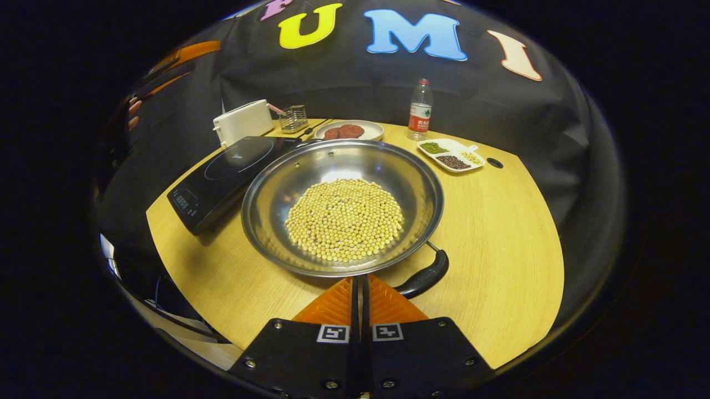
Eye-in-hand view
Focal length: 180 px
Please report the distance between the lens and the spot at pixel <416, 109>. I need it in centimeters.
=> Approx. 41.8 cm
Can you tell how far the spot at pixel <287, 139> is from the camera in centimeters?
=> Approx. 41.6 cm
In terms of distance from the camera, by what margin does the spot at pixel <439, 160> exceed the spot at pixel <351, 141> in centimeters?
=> Approx. 7.1 cm
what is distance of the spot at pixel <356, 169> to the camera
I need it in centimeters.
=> Approx. 31.1 cm
